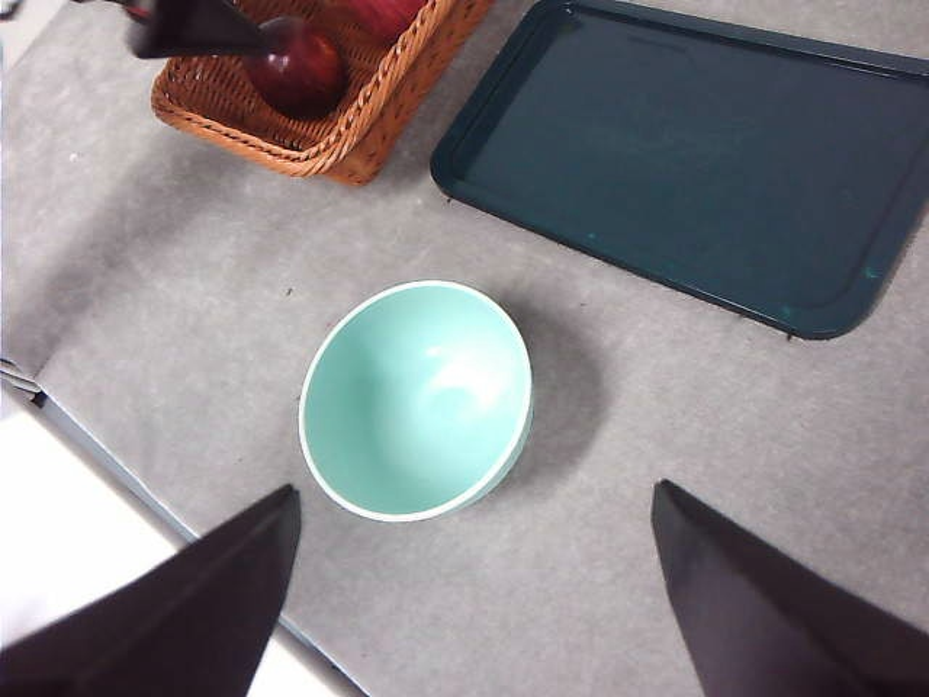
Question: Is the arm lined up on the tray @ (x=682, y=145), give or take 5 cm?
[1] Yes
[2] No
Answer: 2

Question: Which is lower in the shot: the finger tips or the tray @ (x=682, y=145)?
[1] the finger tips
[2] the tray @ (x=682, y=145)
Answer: 1

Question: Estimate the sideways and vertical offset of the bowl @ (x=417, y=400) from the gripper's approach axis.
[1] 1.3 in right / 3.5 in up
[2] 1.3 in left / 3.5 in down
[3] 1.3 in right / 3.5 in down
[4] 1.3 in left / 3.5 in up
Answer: 2

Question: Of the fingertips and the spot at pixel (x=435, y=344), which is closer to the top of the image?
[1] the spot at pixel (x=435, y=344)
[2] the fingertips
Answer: 1

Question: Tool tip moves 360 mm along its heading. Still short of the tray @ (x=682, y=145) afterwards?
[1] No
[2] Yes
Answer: 1

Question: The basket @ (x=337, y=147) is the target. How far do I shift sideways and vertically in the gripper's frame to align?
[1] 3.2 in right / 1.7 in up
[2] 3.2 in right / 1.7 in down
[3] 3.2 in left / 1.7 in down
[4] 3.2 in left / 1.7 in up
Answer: 4

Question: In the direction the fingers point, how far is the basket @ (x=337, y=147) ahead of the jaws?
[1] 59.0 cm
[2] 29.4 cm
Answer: 2

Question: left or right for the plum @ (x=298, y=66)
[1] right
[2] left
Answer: 2

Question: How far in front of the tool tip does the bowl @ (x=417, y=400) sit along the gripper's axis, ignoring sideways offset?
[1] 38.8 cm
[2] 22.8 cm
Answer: 2

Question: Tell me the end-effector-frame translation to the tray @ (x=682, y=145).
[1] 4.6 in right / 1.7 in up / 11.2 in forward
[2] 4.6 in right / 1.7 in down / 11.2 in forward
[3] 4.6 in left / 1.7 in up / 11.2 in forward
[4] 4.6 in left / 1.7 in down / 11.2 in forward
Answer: 1

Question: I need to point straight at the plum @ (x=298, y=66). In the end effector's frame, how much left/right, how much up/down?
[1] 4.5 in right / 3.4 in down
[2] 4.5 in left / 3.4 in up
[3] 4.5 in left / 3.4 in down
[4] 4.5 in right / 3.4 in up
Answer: 2

